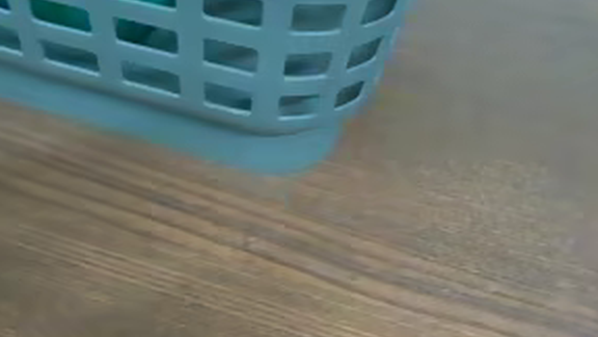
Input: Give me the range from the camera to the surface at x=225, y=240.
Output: 293 mm
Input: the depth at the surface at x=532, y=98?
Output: 390 mm
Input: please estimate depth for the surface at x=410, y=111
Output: 369 mm
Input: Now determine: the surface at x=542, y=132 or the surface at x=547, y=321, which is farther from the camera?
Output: the surface at x=542, y=132
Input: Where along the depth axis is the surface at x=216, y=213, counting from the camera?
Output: 303 mm
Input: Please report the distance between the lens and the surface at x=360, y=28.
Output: 251 mm
